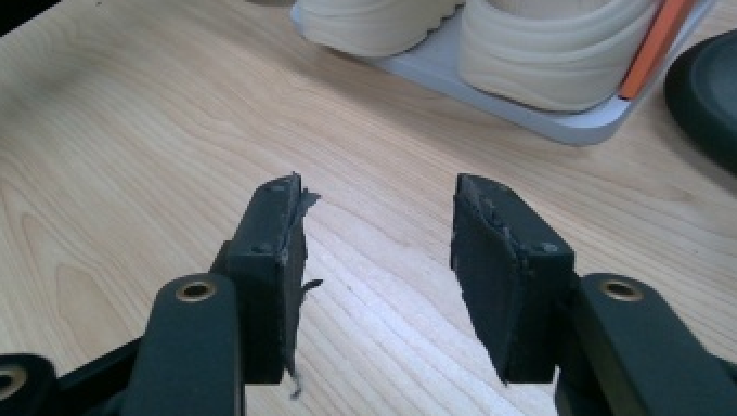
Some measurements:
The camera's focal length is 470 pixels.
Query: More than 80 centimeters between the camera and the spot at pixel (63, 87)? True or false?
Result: False.
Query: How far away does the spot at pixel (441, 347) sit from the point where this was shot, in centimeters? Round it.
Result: 20 centimeters.
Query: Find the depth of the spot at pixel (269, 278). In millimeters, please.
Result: 73 millimeters.
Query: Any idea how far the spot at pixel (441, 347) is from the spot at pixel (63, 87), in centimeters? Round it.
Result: 36 centimeters.
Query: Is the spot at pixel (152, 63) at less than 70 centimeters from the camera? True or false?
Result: True.
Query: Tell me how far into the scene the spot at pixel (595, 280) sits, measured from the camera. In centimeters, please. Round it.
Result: 7 centimeters.
